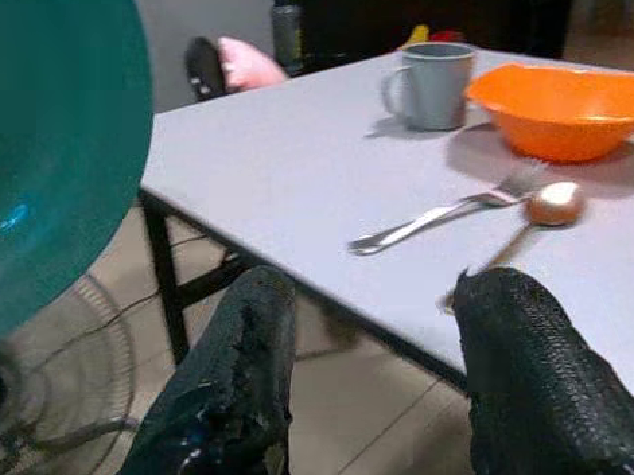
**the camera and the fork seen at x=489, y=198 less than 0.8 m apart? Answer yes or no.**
yes

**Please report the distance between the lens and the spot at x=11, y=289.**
Roughly 0.254 m from the viewpoint.

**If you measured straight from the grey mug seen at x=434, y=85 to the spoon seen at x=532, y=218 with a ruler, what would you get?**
They're about 0.213 m apart.

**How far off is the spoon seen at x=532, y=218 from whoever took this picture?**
Somewhere near 0.396 m.

